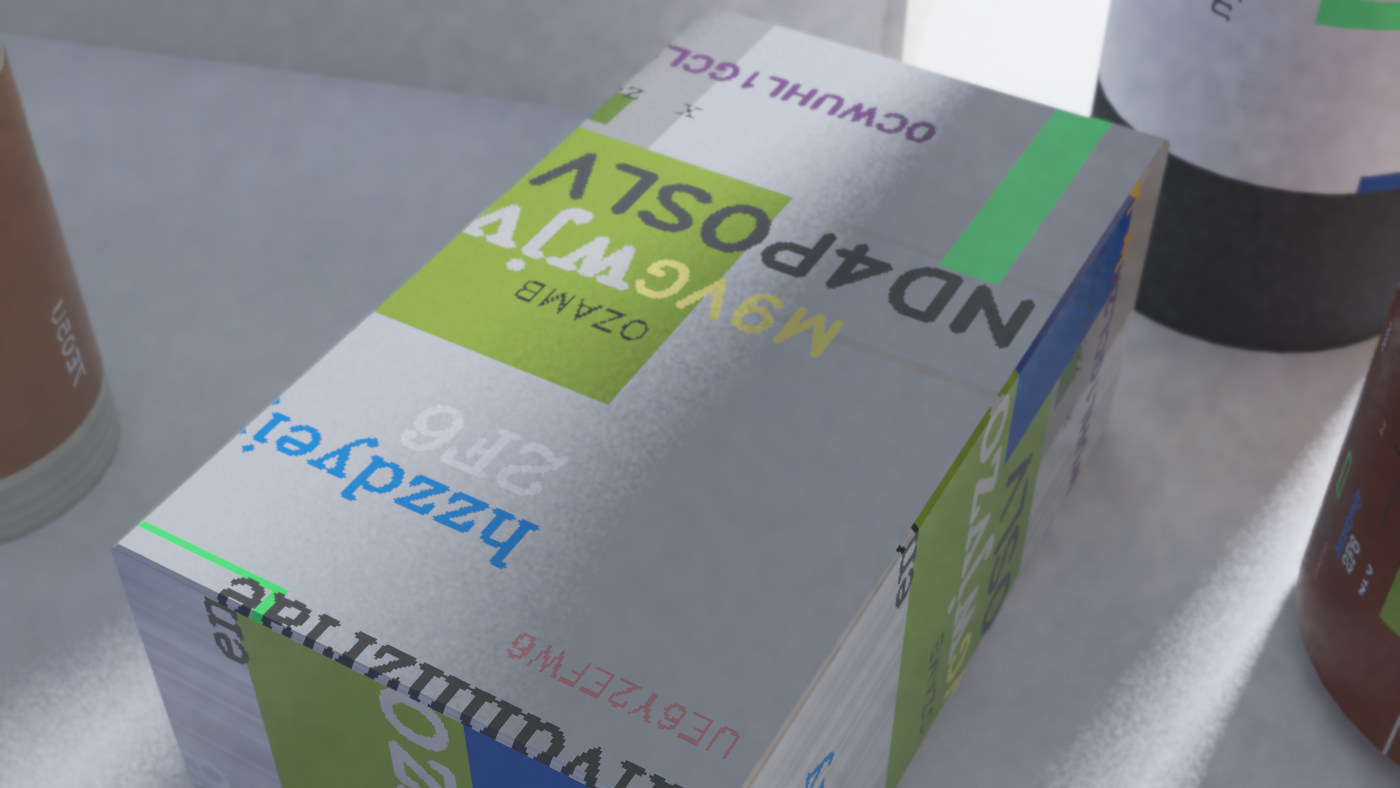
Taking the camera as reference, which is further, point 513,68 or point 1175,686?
point 513,68

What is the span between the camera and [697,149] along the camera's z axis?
0.939 feet

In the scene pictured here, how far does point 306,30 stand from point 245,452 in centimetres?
21.1

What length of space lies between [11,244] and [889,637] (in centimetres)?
15.9

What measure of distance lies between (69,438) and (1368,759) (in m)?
0.229

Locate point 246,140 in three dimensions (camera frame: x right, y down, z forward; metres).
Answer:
(-0.107, -0.060, 0.406)

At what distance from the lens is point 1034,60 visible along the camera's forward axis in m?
0.432

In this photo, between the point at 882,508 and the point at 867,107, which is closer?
the point at 882,508

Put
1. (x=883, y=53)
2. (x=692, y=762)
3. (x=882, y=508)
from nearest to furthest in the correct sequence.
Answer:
(x=692, y=762)
(x=882, y=508)
(x=883, y=53)

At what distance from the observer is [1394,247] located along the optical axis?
0.336 m

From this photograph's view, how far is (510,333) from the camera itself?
252mm

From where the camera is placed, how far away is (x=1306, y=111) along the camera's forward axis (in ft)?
1.024

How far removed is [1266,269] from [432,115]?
196 millimetres

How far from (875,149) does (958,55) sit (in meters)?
0.158

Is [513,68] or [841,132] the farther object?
[513,68]

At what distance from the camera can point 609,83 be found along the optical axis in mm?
409

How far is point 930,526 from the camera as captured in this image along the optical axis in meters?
0.230

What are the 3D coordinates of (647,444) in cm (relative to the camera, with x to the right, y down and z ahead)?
(-0.7, 0.7, 23.5)

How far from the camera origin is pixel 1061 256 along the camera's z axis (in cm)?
26.5

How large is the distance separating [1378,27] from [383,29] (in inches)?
8.90

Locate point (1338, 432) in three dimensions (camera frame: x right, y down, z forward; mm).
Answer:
(123, 7, 333)

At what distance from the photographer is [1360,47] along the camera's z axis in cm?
30.2

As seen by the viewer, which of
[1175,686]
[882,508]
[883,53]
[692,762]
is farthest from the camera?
[883,53]
